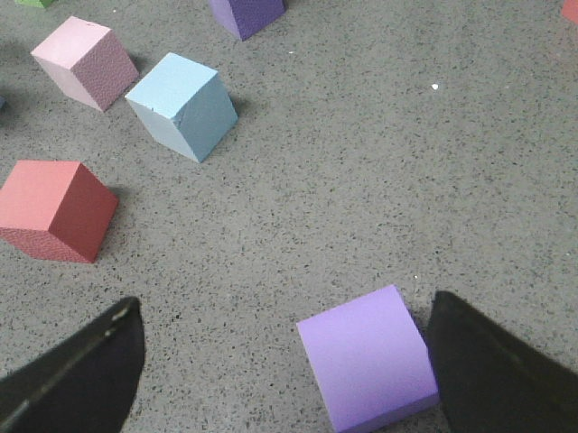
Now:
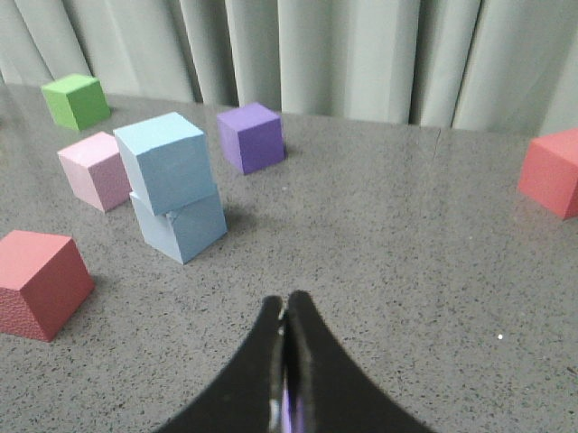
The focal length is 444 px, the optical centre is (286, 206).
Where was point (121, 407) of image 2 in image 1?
[178, 317]
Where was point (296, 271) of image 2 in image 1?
[320, 157]
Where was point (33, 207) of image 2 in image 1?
[28, 116]
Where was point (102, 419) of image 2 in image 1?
[164, 331]
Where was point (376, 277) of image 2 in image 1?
[405, 151]
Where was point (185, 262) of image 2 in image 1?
[202, 161]
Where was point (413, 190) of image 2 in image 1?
[439, 33]
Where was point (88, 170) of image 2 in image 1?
[71, 71]
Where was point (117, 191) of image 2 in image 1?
[109, 86]
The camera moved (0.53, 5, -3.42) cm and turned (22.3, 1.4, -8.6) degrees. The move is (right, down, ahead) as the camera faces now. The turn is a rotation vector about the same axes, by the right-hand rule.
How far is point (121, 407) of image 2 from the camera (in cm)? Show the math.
In image 1: (178, 317)
Lens distortion: small
With the camera's turn undone = (178, 317) rotated by (-22.3, -1.4, 8.6) degrees = (111, 509)
Disparity in y = 509 - 407 = 102 px
Pixels from centre = 509 - 206 = 303 px
Depth = (focal length × move down - pixels from centre × move ahead) / disparity = (444 × 5 - 303 × (-3.42)) / 102 = (2220 - (-1036.26)) / 102 = 3256.26 / 102 = 31.9 cm
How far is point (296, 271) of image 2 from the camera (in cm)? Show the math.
In image 1: (320, 157)
Lens distortion: small
With the camera's turn undone = (320, 157) rotated by (-22.3, -1.4, 8.6) degrees = (304, 338)
Disparity in y = 338 - 271 = 67 px
Pixels from centre = 338 - 206 = 132 px
Depth = (focal length × move down - pixels from centre × move ahead) / disparity = (444 × 5 - 132 × (-3.42)) / 67 = (2220 - (-451.44)) / 67 = 2671.44 / 67 = 39.9 cm
